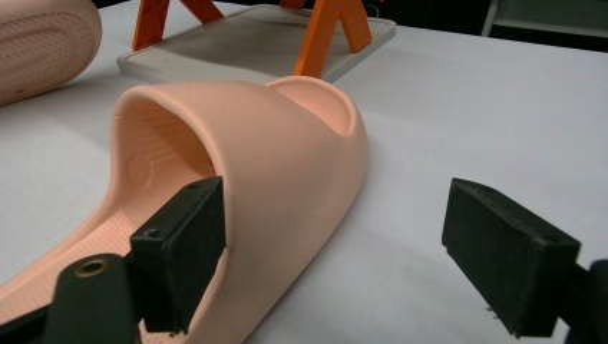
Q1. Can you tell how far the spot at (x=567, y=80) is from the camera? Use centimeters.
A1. 28.3 centimeters, roughly.

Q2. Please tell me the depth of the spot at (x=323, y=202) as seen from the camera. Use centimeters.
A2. Roughly 14.6 centimeters from the viewpoint.

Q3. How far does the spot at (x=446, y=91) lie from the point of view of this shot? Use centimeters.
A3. Its depth is about 28.0 centimeters.

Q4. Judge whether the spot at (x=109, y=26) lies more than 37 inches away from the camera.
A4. No

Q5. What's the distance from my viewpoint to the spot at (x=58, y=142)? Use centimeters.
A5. Its depth is about 25.2 centimeters.

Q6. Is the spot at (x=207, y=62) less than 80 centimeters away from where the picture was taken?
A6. Yes

